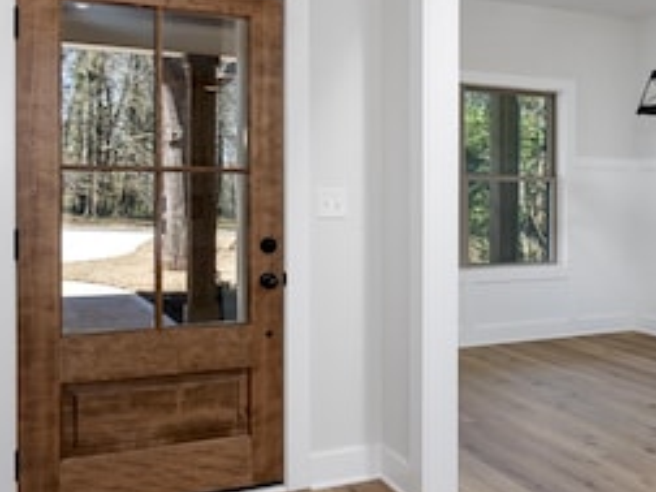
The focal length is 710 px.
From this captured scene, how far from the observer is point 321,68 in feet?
10.0

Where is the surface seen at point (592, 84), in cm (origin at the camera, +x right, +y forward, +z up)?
(242, 626, 149)

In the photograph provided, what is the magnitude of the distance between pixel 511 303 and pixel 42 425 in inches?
169

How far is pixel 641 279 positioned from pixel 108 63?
18.0 ft

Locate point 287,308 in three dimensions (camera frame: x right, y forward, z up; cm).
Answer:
(-17, 308, -25)

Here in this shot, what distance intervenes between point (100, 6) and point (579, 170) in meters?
4.80

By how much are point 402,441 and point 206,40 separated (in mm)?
1902

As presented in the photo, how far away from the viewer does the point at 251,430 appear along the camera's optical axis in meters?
3.10

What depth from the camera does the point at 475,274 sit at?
5.95m

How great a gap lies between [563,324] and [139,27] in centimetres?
481

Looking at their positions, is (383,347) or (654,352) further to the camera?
(654,352)

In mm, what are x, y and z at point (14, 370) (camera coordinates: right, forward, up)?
(-1143, 2678, -441)

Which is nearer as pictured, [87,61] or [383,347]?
[87,61]

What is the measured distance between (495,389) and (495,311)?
1.37 meters

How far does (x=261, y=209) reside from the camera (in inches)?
118

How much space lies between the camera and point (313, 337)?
317 cm

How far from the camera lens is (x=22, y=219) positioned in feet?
8.72

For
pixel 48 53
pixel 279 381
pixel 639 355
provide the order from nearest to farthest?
pixel 48 53 → pixel 279 381 → pixel 639 355

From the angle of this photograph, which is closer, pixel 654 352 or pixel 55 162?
pixel 55 162

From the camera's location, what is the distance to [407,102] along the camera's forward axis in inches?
117

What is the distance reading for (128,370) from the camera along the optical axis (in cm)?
286

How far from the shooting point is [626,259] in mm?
6541

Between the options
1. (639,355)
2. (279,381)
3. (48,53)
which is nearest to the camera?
(48,53)
